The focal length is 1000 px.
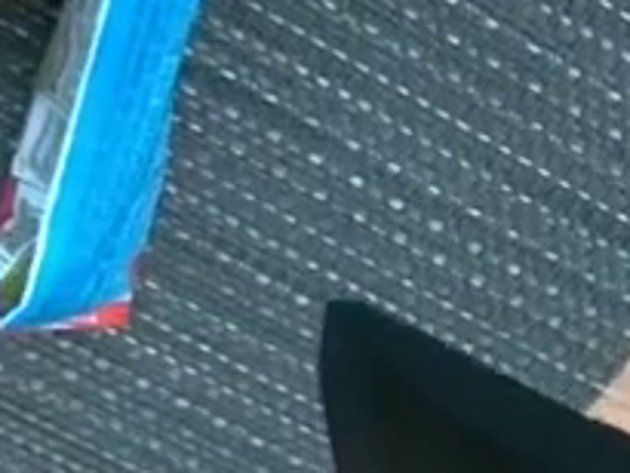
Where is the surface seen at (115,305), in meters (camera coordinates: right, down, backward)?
(-0.043, 0.015, -0.213)

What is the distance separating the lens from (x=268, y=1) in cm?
20.6

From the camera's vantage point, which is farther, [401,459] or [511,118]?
[511,118]

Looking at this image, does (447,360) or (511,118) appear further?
(511,118)

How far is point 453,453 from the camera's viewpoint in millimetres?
82

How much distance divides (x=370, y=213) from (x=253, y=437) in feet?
0.196

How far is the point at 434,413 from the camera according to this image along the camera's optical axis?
3.31 inches

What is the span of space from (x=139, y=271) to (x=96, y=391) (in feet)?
0.104

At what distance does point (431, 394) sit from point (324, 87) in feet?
0.446

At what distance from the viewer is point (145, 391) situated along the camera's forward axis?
0.230m

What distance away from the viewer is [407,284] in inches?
9.17

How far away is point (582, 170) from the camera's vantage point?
0.758ft

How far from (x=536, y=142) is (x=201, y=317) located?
0.263 ft

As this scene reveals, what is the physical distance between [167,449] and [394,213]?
0.076m

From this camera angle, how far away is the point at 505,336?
0.794 ft

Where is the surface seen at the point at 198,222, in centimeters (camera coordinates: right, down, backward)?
(-2.6, -0.3, -21.9)

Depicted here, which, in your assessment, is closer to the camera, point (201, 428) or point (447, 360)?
point (447, 360)

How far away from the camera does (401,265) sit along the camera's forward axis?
0.759ft

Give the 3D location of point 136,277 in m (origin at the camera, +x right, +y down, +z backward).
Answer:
(-0.039, 0.009, -0.218)

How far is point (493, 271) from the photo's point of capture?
0.236 meters

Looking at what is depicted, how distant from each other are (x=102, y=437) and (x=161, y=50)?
3.99 inches
